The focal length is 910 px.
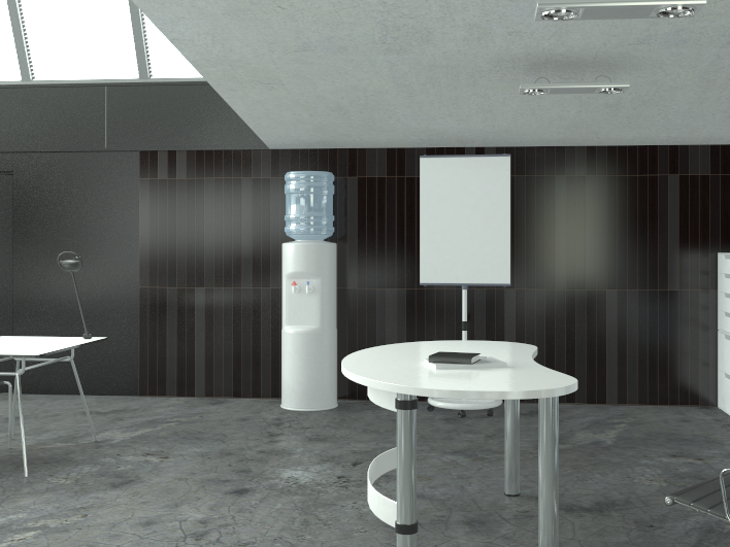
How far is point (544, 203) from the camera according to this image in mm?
6969

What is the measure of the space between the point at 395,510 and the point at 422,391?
59 centimetres

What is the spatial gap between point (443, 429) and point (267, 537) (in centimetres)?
237

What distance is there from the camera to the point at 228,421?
642 cm

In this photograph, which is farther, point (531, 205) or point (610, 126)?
point (531, 205)

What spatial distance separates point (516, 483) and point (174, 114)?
4294 millimetres

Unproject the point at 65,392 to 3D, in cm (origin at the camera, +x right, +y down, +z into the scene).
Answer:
(-243, 97, 757)

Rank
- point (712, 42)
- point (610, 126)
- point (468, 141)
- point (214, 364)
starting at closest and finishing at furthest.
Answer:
point (712, 42), point (610, 126), point (468, 141), point (214, 364)

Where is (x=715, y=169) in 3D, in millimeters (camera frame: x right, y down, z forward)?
(2642, -785, 6794)

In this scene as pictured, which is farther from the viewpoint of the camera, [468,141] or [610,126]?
[468,141]

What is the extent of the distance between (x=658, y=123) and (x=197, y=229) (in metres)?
3.61

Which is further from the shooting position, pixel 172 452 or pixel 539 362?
pixel 539 362

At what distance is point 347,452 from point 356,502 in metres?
1.02

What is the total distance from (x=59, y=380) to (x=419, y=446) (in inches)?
135

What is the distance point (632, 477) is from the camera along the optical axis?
486 centimetres

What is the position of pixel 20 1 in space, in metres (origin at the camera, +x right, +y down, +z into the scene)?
(-2.75, -2.17, 7.31)

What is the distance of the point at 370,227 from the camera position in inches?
282

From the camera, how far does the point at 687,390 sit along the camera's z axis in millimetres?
6892

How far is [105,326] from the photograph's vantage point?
749 centimetres

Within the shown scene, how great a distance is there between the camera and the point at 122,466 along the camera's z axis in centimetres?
520

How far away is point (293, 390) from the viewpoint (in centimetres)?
682

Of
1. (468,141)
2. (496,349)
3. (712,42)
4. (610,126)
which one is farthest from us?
(468,141)

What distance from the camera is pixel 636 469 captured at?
198 inches
